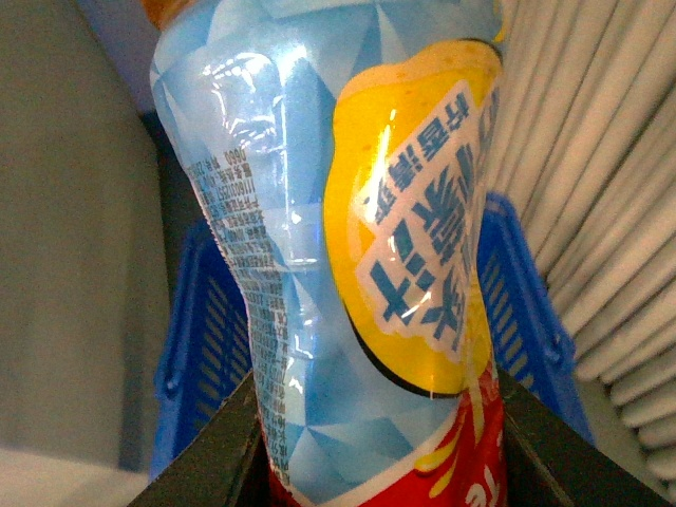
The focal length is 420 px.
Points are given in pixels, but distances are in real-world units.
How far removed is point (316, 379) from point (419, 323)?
0.02 meters

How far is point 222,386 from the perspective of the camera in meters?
0.43

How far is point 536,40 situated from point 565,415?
0.37 m

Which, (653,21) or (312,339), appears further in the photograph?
(653,21)

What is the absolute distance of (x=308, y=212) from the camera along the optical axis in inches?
2.37

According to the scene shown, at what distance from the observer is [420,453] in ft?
0.20

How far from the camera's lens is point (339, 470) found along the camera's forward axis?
0.06 metres

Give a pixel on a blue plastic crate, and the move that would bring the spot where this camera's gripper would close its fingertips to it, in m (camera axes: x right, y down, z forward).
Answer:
[206,350], offset (-0.143, 0.071, 0.329)

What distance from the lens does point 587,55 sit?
398 millimetres

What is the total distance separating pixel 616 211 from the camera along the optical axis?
40.5 cm

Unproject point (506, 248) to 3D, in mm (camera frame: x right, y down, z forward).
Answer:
(171, -10, 428)

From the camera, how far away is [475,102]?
63 mm

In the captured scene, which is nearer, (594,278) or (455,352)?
(455,352)

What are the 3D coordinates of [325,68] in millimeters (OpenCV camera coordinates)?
(-2, -26, 58)

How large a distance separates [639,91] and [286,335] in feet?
1.42

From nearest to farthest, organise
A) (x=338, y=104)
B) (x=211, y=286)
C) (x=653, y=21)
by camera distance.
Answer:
(x=338, y=104) < (x=653, y=21) < (x=211, y=286)

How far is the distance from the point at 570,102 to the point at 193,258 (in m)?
0.43

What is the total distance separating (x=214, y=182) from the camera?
0.07 m

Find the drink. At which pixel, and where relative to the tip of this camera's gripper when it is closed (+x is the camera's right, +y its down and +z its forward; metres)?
[349, 243], offset (-0.006, -0.025, -0.040)
